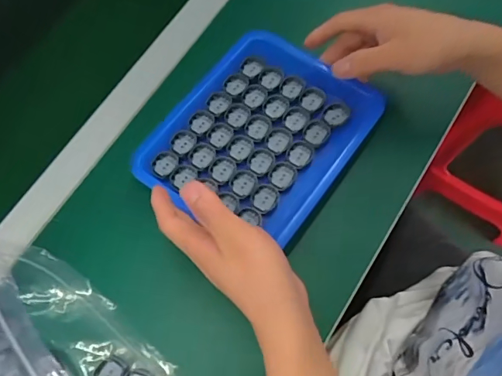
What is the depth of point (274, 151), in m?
0.43
